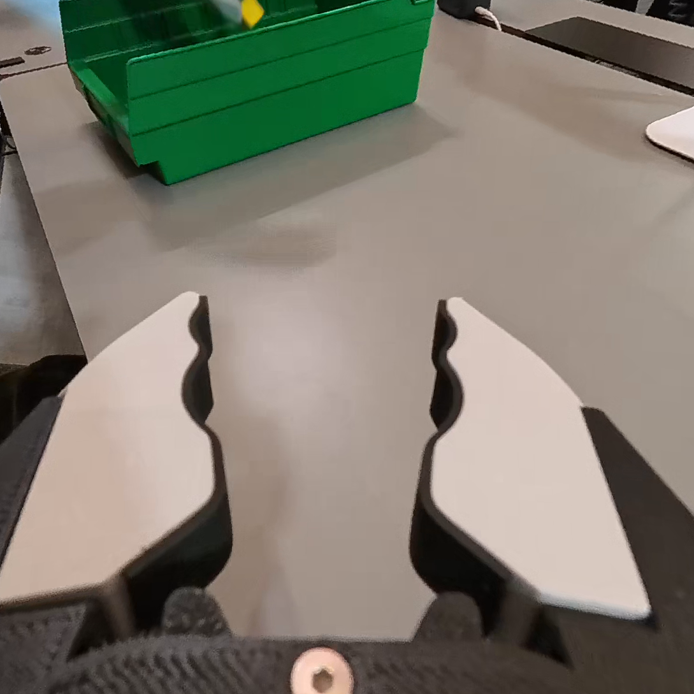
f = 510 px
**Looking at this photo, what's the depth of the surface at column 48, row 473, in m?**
0.076 m

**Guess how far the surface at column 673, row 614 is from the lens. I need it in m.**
0.064 m

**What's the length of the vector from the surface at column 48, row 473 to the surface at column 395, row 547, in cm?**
16.9 cm

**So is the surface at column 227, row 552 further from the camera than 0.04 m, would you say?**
yes

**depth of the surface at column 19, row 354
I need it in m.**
0.876 m

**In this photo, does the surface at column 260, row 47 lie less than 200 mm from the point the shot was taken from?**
no

